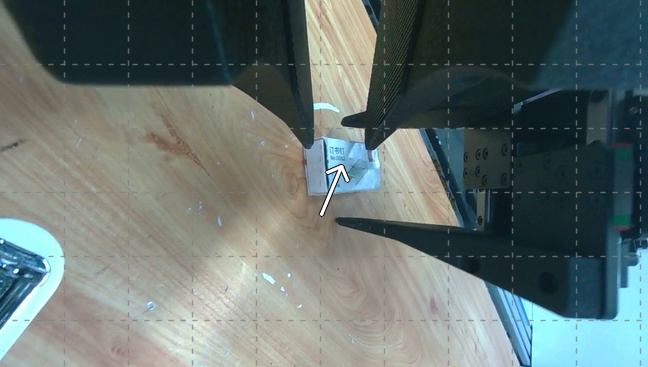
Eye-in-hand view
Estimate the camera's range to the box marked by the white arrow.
19 cm
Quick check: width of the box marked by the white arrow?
3 cm
